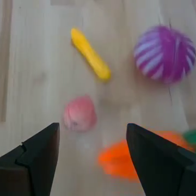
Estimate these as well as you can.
**Teleop here, how wide is the purple striped ball at 165,53 so I can set the jaws?**
5.3 cm

**Is the purple striped ball at 165,53 nearer the camera than the yellow-orange carrot at 89,54, or is it the reverse?**
The purple striped ball

